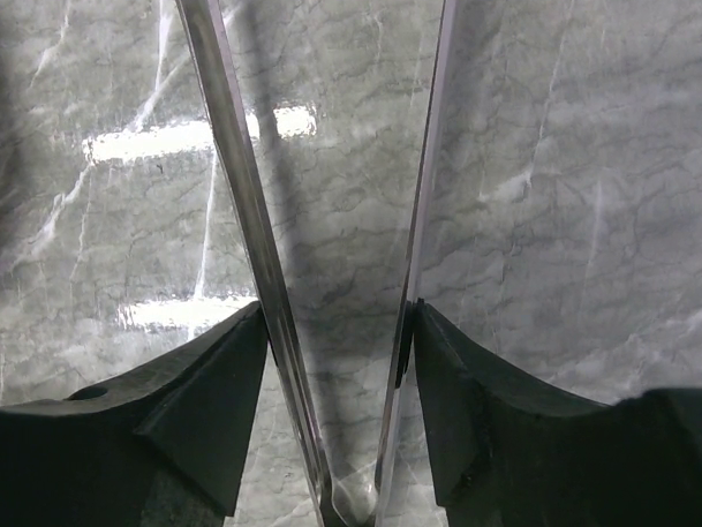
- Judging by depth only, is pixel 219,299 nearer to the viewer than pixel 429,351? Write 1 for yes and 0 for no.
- 0
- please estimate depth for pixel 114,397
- 7.3 centimetres
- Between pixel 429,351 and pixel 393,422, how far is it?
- 6.0 centimetres
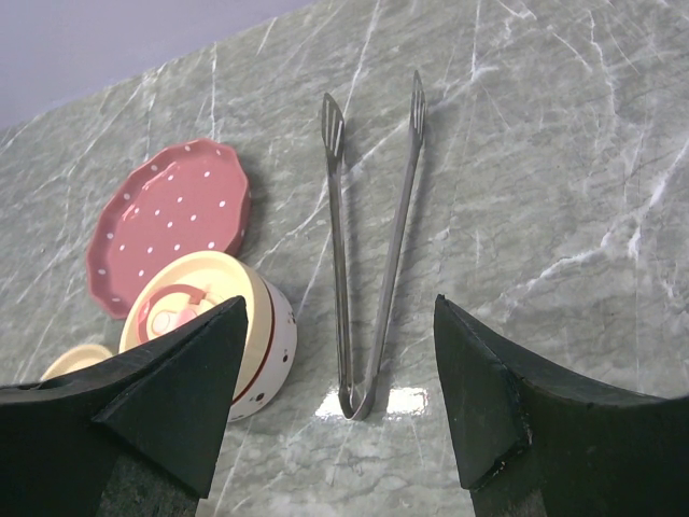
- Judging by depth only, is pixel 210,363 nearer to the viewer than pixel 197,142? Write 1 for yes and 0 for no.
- 1
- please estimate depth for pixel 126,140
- 54.2 centimetres
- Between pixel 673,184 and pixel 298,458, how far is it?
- 30.5 centimetres
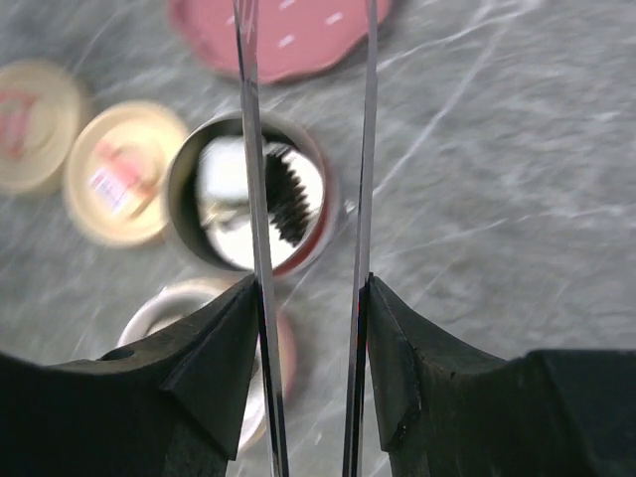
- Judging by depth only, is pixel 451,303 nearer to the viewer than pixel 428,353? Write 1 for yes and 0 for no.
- 0
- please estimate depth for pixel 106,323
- 32.3 centimetres
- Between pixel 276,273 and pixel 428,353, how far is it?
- 20.0 centimetres
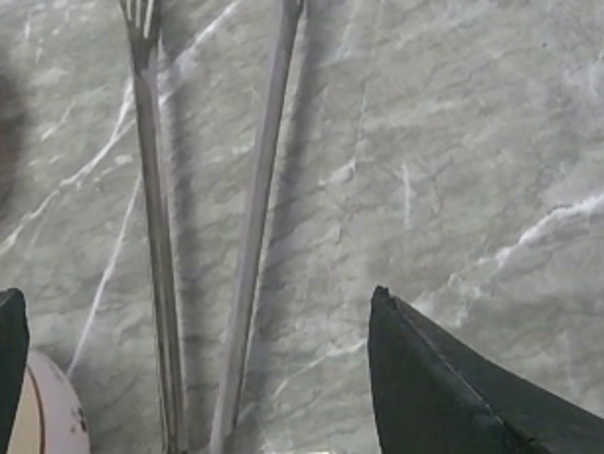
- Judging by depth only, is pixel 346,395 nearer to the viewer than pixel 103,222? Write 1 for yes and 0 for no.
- 1
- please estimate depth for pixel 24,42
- 41.0 centimetres
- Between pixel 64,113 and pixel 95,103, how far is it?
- 1.8 centimetres
